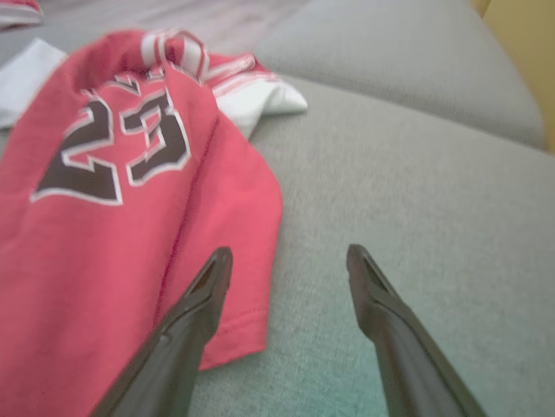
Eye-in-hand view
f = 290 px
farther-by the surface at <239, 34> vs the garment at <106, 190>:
1414 millimeters.
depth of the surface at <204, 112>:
188 millimeters.
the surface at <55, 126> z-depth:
183 millimeters.
